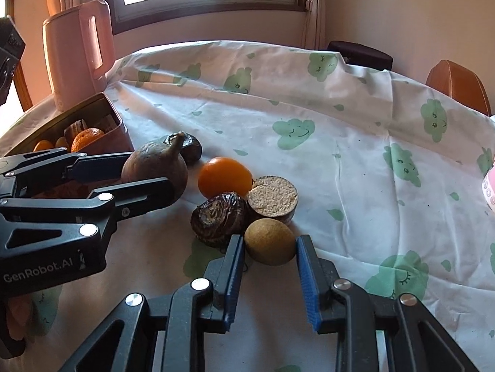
I'm about to grab the small round tan fruit at pixel <270, 241>. How wide is it, in mm? Format: JSON -> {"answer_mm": 27}
Which of the glossy orange fruit at pixel <225, 177> and the dark ridged fruit at pixel <217, 220> is at the front, depth-wise? Format: JSON -> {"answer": "dark ridged fruit"}
Estimate the true distance between the dark ridged fruit at pixel <217, 220> and the small round tan fruit at pixel <270, 241>. In mm, please. Format: JSON -> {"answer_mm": 37}
